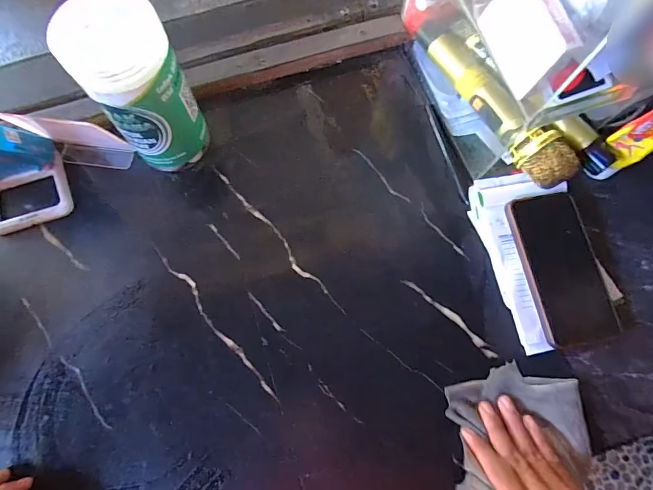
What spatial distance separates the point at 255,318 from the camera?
0.416 m

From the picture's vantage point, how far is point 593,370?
40.7cm

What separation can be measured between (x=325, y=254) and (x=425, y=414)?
0.199 metres

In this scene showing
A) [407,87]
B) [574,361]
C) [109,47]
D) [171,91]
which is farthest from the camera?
[407,87]

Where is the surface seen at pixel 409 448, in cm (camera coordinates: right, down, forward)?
(8.3, 20.6, 38.4)

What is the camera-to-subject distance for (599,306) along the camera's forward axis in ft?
1.385

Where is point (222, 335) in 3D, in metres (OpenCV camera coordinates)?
(-0.116, 0.100, 0.411)

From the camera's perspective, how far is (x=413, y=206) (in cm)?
46.4

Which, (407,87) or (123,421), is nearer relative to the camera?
(123,421)

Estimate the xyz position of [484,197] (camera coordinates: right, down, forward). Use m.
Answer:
(0.180, -0.054, 0.447)

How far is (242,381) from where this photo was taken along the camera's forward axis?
39.7cm

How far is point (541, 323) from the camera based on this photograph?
1.348 feet

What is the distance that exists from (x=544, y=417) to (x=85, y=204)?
560mm

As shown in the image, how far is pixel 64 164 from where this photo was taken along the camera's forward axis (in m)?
0.458

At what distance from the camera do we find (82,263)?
16.57 inches

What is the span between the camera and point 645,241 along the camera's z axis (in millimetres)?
458

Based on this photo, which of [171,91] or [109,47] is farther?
[171,91]

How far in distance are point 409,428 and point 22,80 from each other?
0.660m

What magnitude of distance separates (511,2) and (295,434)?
1.468 feet

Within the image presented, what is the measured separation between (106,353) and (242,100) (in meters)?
0.349

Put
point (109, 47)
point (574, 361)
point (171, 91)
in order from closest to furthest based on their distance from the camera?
point (109, 47)
point (171, 91)
point (574, 361)

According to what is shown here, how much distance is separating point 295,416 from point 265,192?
256mm
